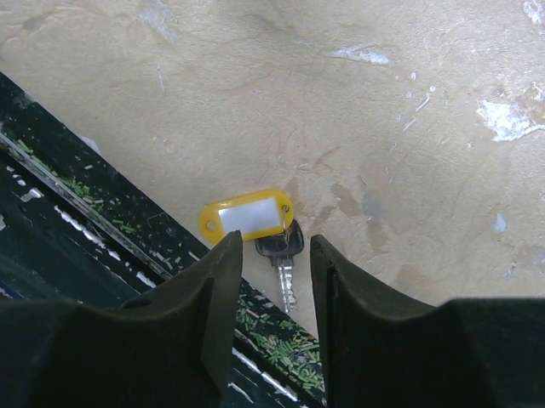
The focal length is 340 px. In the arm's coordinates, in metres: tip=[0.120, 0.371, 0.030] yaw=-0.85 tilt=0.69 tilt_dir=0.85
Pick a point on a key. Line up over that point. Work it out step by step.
Key: pixel (273, 246)
Spot straight below the gripper: (279, 233)
Error right in the image: about -0.003 m
Error up in the image: about -0.007 m
Image right, in the arm's axes = (cos(yaw), sin(yaw)) = (cos(-0.85), sin(-0.85)) = (0.660, -0.751)
Image up, in the arm's axes = (-sin(yaw), cos(yaw)) = (0.751, 0.660)
Move = error right * image right + error up * image up = -0.003 * (0.660, -0.751) + (-0.007) * (0.751, 0.660) = (-0.007, -0.002) m
Target = tip + move = (0.120, 0.371) + (-0.007, -0.002) = (0.113, 0.369) m
Length of the move = sqrt((-0.007)^2 + (-0.002)^2) = 0.007 m
Lined up before the move (within 0.02 m)? 0.007 < 0.02, so yes
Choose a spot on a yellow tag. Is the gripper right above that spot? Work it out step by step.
Yellow tag: pixel (261, 212)
Spot straight below the gripper: (279, 233)
Error right in the image: about -0.009 m
Error up in the image: about 0.011 m
Image right, in the arm's axes = (cos(yaw), sin(yaw)) = (cos(-0.85), sin(-0.85)) = (0.660, -0.751)
Image up, in the arm's axes = (-sin(yaw), cos(yaw)) = (0.751, 0.660)
Move = error right * image right + error up * image up = -0.009 * (0.660, -0.751) + 0.011 * (0.751, 0.660) = (0.002, 0.014) m
Target = tip + move = (0.120, 0.371) + (0.002, 0.014) = (0.122, 0.385) m
Length of the move = sqrt(0.002^2 + 0.014^2) = 0.014 m
Lined up (within 0.02 m)? 0.014 < 0.02, so yes
